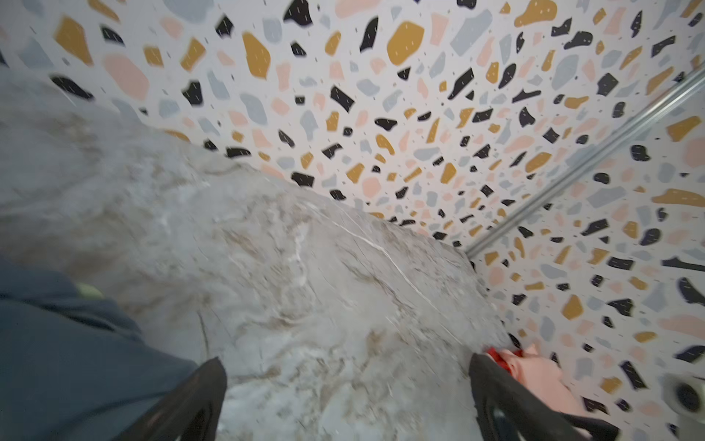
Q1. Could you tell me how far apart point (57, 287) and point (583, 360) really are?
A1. Roughly 94.0 centimeters in a straight line.

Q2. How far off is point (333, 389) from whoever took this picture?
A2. 33.7 centimeters.

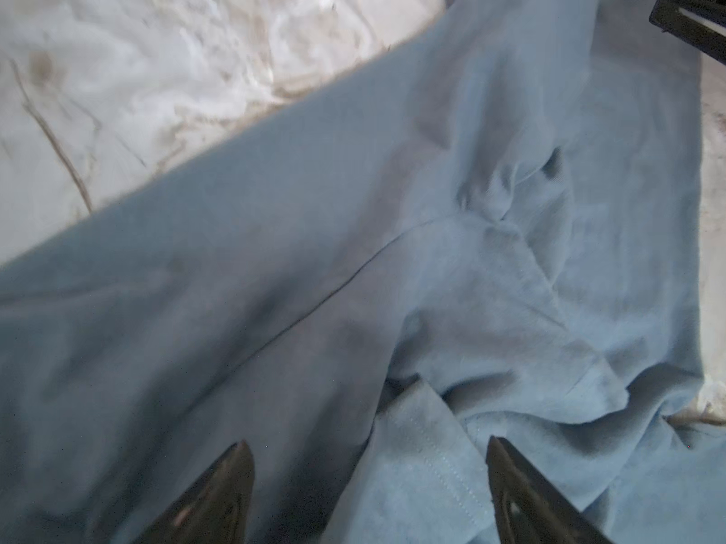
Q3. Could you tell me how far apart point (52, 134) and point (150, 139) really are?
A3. Roughly 3.7 centimeters in a straight line.

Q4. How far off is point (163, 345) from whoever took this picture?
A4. 13.2 centimeters.

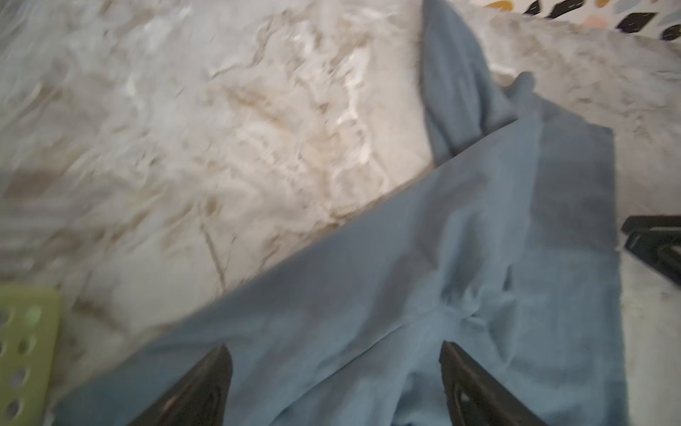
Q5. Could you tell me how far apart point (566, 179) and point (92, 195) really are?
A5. Roughly 46.4 centimeters in a straight line.

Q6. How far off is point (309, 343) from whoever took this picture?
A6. 18.1 centimeters.

